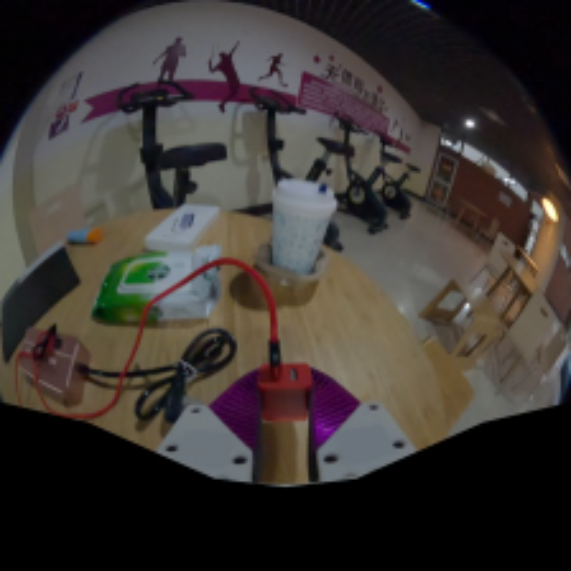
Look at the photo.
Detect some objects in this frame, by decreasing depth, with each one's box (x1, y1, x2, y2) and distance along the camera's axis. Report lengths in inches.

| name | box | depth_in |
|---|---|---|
| black exercise bike | [377, 135, 421, 219] | 142.7 |
| black exercise bike | [334, 115, 387, 235] | 109.7 |
| black exercise bike | [250, 87, 354, 252] | 53.4 |
| wooden chair | [423, 336, 474, 431] | 23.0 |
| white box | [145, 204, 219, 252] | 15.2 |
| brown cup holder | [229, 245, 329, 308] | 12.4 |
| white paper cup | [273, 178, 336, 275] | 10.2 |
| black power cable | [79, 329, 237, 423] | 8.9 |

